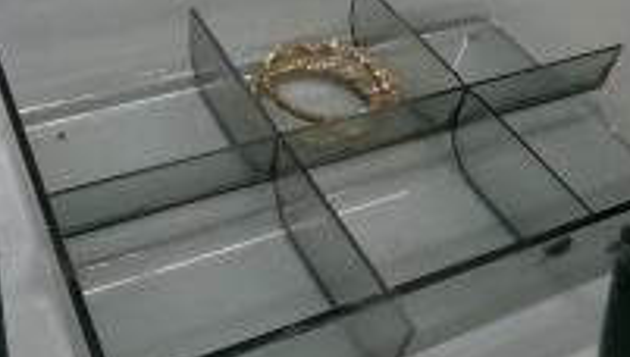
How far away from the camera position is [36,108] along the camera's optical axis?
0.649 feet

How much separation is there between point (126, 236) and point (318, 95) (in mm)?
84

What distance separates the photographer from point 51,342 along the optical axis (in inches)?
5.95

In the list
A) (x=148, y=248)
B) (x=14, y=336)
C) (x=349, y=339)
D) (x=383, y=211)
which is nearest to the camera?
(x=349, y=339)

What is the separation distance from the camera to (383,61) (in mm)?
232

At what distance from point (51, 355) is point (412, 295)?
84 mm

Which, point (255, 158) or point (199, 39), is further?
point (199, 39)

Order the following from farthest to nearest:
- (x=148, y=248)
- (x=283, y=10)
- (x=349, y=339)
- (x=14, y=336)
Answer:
(x=283, y=10), (x=148, y=248), (x=14, y=336), (x=349, y=339)

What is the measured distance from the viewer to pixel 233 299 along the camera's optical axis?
0.166m

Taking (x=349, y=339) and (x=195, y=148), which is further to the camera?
(x=195, y=148)

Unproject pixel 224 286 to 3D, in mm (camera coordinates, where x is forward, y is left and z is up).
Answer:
(168, 23, -27)

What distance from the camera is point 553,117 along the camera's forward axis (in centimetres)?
23.1

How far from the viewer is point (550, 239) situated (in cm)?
13.8

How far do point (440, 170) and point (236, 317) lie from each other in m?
0.079

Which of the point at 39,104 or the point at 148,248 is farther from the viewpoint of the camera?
the point at 39,104

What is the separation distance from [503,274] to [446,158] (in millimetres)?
75

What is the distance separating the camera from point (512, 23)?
262 mm

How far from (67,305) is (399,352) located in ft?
0.260

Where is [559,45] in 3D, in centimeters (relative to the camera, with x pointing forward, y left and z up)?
(24.7, -8.2, 4.5)

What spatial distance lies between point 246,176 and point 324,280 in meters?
0.034

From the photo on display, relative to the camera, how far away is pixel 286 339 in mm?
113

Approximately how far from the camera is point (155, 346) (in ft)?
0.505

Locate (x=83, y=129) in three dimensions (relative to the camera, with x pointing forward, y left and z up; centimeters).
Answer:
(19.7, 6.9, 1.4)
